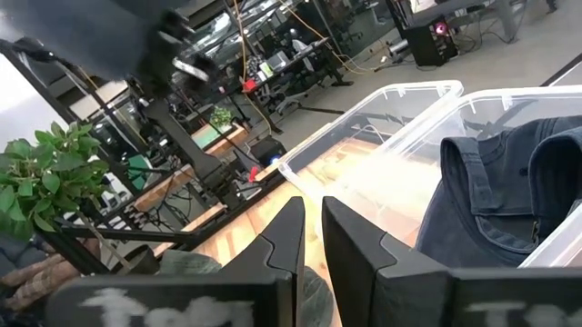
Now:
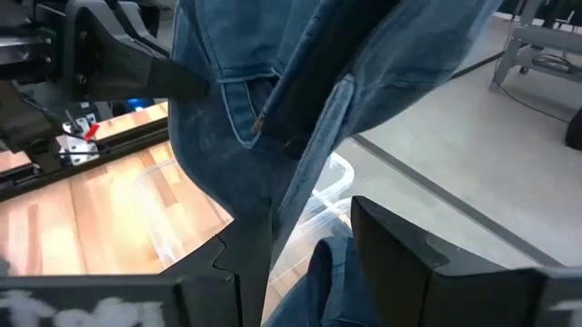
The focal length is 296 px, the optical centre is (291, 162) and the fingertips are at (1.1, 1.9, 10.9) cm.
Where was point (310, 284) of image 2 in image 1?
[449, 184]
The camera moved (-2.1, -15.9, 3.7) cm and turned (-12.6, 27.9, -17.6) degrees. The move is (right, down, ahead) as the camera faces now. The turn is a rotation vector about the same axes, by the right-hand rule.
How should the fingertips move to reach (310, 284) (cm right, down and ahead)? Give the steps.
Match in image 1: (449, 184)
Lens distortion: small
Corrected for the turn = (449, 184) rotated by (12.6, -27.9, 17.6) degrees = (291, 140)
Parallax in y = 140 - 284 = -144 px
Pixels from centre = 140 - 162 = -22 px
Depth = (focal length · move down - pixels from centre · move ahead) / parallax = (296 · (-15.9) - (-22) · 3.7) / (-144) = (-4706.4 - (-81.4)) / (-144) = -4625 / (-144) = 32.1 cm
Right of the camera = (x - centre x) · depth / focal length = (310 - 291) · 32.1 / 296 = 2.1 cm
Down from the camera = (y - centre y) · depth / focal length = (284 - 162) · 32.1 / 296 = 13.2 cm
Offset = (right, down, depth) - fingertips = (2.1, 13.2, 32.1) - (1.1, 1.9, 10.9) = (1.0, 11.3, 21.2) cm
Between the fingers? no
